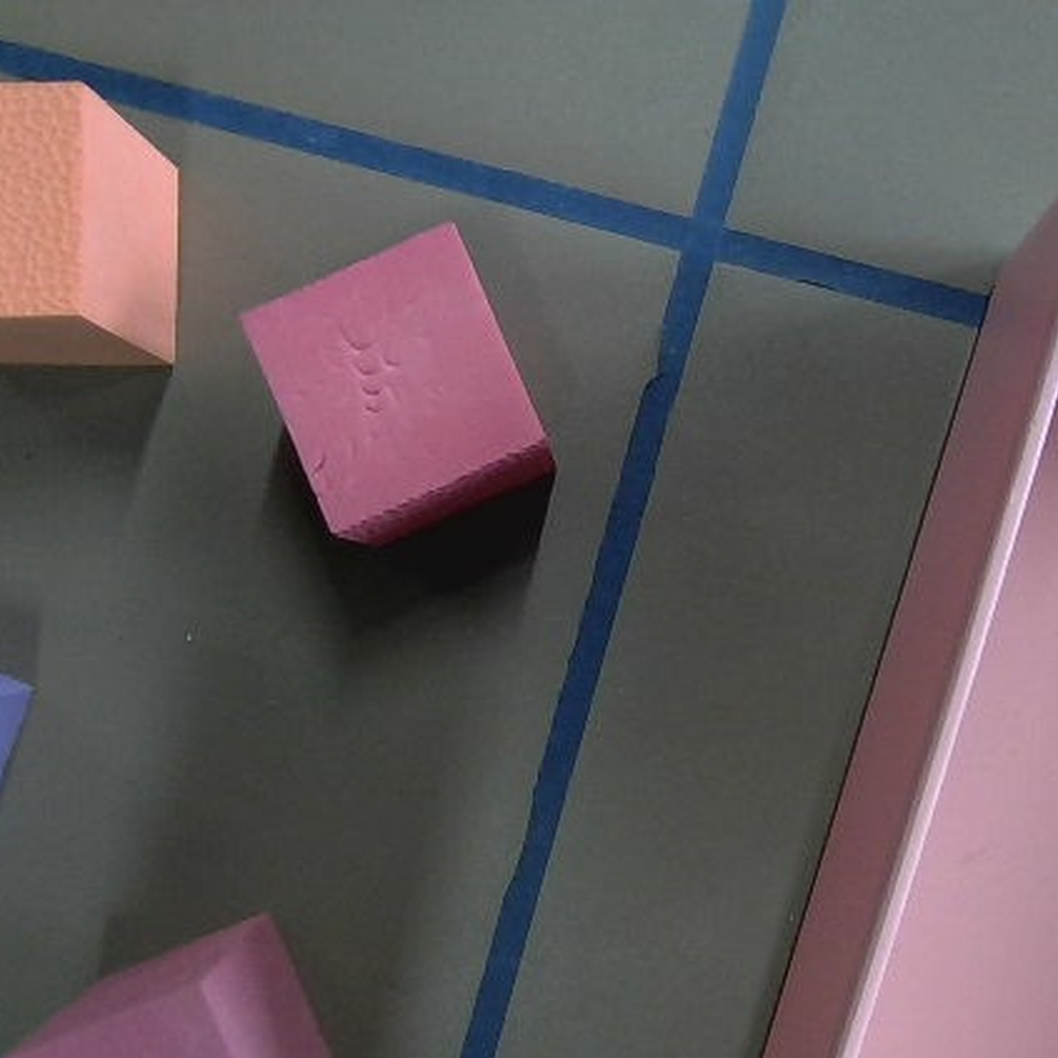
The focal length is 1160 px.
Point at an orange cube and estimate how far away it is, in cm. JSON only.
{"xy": [13, 206], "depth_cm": 29.4}
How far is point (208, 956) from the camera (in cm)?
32.5
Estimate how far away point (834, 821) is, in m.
0.344
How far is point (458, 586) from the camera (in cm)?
35.1
